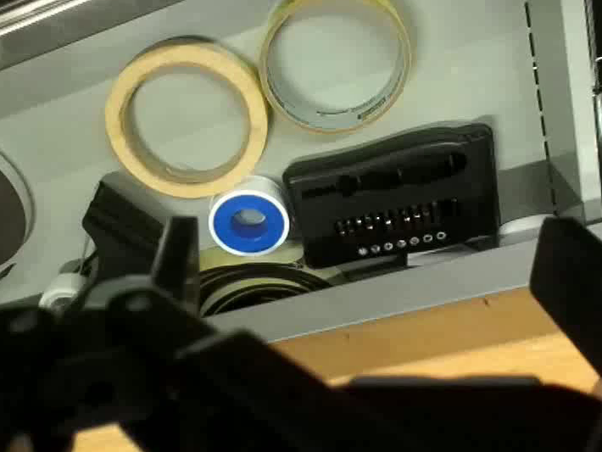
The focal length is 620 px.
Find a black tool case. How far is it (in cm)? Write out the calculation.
Position in the image: (390, 192)
Edge pixels: (291, 224), (496, 172)
Size in the image = sqrt((496 - 291)**2 + (224 - 172)**2) = 211 px
Physical size ~ 13.2 cm
Depth = focal length * physical size / size in the image = 620 * 13.2 / 211 = 38.8 cm
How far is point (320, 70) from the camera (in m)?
0.37
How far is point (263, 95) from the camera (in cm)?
37.2
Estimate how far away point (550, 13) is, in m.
0.32
